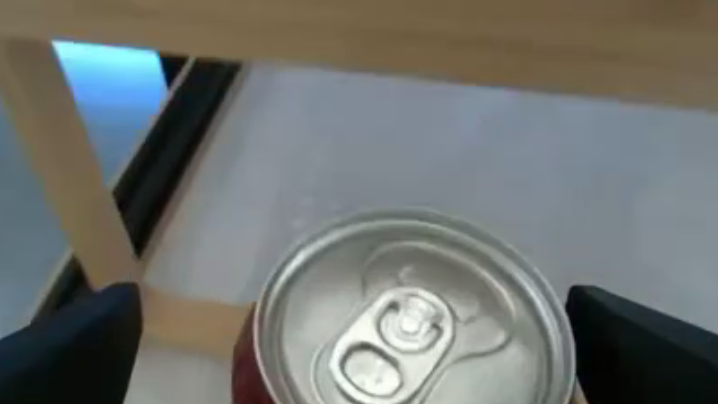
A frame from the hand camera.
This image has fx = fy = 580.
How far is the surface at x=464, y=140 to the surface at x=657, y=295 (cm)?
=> ~11.8 cm
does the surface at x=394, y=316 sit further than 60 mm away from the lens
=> yes
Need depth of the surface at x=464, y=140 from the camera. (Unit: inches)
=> ~12.8 in
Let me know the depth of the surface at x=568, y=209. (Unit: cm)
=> ~29.3 cm
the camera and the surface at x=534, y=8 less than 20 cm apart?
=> yes
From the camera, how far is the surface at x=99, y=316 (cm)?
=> ~8.6 cm
